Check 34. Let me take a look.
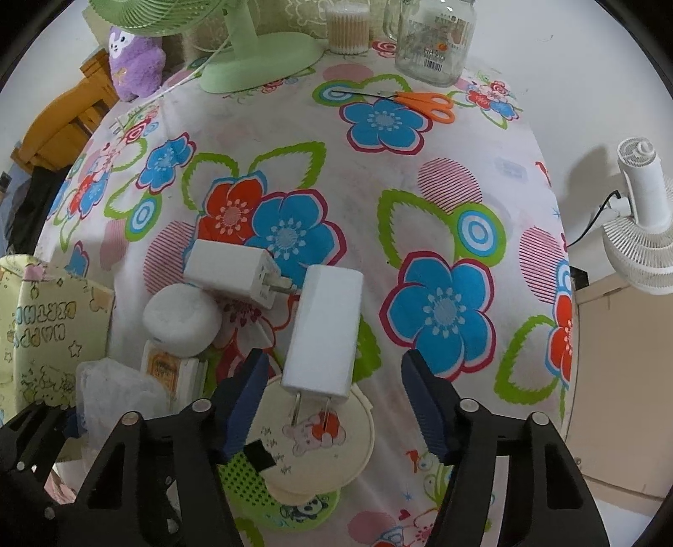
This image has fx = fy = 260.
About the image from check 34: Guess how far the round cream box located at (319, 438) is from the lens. about 122 millimeters
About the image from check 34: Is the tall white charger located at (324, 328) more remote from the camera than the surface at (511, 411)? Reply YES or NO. NO
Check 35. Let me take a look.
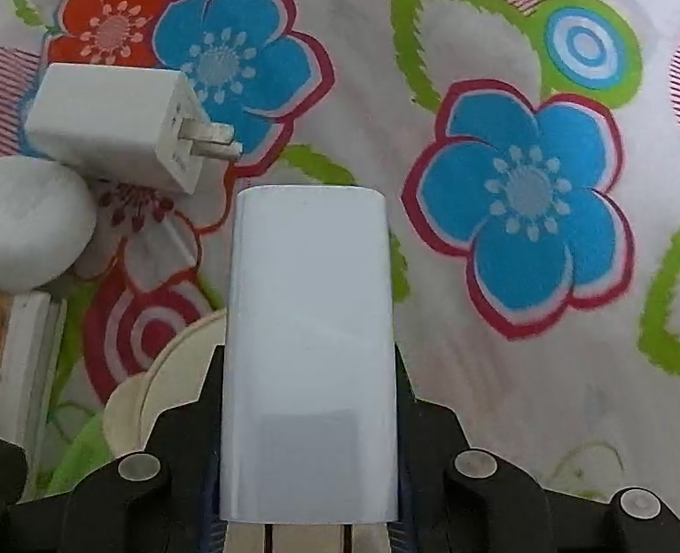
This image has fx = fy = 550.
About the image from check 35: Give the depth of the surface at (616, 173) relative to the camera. about 169 millimeters
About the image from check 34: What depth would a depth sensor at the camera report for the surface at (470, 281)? about 155 millimeters
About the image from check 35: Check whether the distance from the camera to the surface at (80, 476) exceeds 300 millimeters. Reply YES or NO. NO
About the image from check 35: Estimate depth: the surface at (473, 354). about 160 millimeters
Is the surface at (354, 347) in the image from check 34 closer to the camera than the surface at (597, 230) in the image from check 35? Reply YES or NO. YES
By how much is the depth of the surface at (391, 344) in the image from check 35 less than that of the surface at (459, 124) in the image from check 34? 108 millimeters
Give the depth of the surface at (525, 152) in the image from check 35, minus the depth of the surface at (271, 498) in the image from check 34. 52 millimeters
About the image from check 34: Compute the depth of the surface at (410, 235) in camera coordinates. about 165 millimeters
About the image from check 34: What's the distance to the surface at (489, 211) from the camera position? about 168 millimeters
